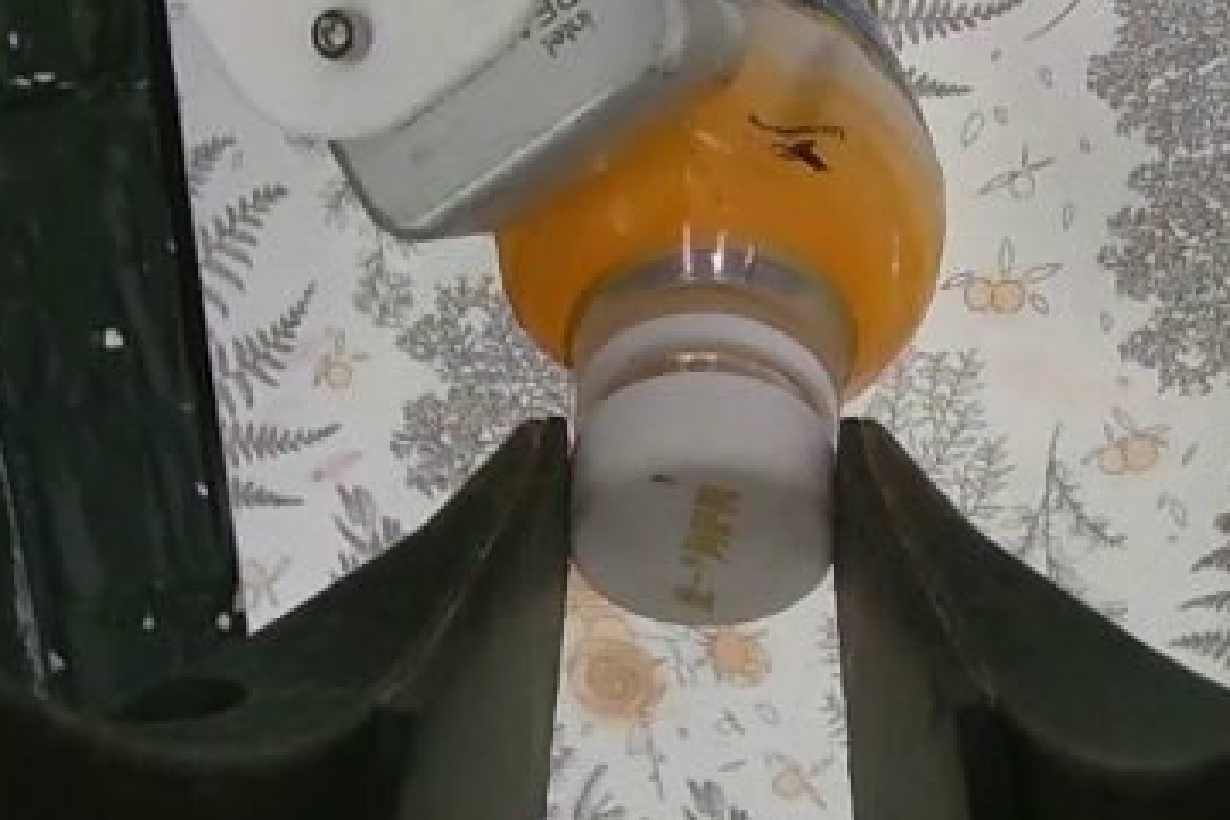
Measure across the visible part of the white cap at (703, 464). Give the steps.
Physical span ≈ 3.4 cm
Opposite edges: (699, 623), (707, 316)
Span in the image = √((707 − 699)² + (623 − 316)²) = 307 px
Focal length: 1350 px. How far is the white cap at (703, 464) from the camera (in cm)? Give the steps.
Distance from the camera = focal length × physical span ÷ span in the image = 1350 × 3.4 ÷ 307 = 15.0 cm
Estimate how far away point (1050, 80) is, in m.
0.358
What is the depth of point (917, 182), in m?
0.173
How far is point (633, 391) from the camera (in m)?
0.142
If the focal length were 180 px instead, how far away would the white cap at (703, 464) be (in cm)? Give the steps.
Distance from the camera = focal length × physical span ÷ span in the image = 180 × 3.4 ÷ 307 = 2.0 cm
